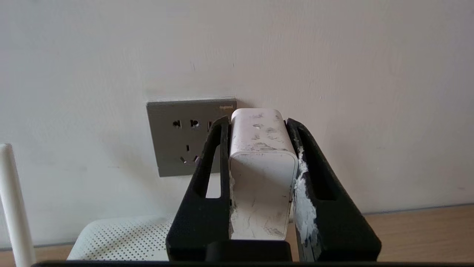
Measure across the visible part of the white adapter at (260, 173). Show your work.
Actual span ≈ 2.6 cm
Edge pixels: (230, 173), (295, 174)
Span in pixels = √((295 − 230)² + (174 − 173)²) = 65 px
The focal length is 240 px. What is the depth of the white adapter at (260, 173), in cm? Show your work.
Distance = focal length × actual span / span in pixels = 240 × 2.6 / 65 = 9.6 cm
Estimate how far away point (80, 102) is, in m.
0.225
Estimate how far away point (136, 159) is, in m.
0.260
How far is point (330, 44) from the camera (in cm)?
22.6
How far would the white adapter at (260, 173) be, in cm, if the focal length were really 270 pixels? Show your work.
Distance = focal length × actual span / span in pixels = 270 × 2.6 / 65 = 10.8 cm
